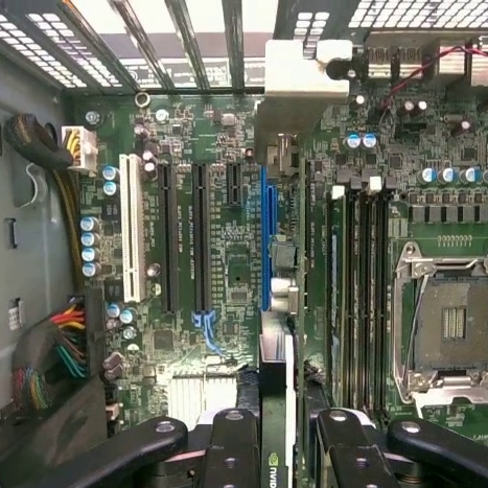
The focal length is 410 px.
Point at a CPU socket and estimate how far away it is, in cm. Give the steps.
Location: (456, 347)
Endpoints: (452, 257), (455, 397)
Span in pixels = √((455 − 452)² + (397 − 257)²) = 140 px
Physical span ≈ 8.6 cm
Depth = focal length × physical span ÷ span in pixels = 410 × 8.6 ÷ 140 = 25.2 cm
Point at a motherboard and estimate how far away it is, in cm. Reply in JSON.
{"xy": [441, 218], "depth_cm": 25.0}
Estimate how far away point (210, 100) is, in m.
0.246
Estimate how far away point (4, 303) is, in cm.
18.7
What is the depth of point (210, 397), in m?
0.256
